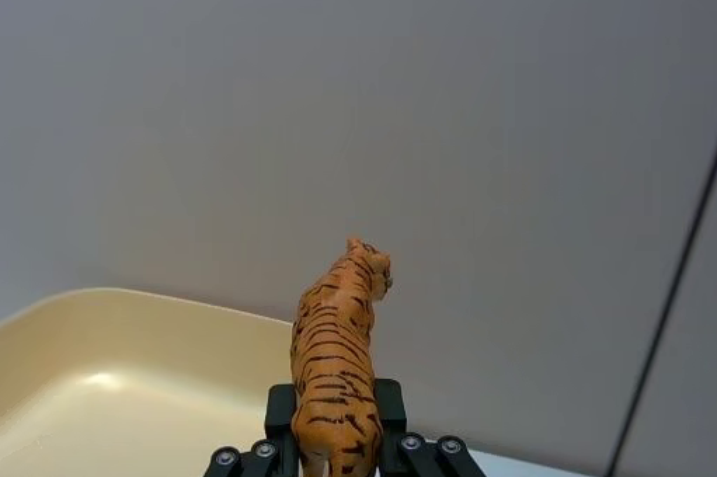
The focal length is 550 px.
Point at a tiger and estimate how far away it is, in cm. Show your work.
Position in the image: (336, 352)
Endpoints: (291, 373), (374, 379)
Apparent span = sqrt((374 - 291)^2 + (379 - 373)^2) = 83 px
Physical span: about 2.5 cm
Depth = focal length * physical span / apparent span = 550 * 2.5 / 83 = 16.6 cm
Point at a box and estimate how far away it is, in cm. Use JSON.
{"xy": [84, 352], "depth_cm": 45.9}
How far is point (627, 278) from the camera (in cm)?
33.6
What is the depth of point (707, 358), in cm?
34.2
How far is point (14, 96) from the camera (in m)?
0.405
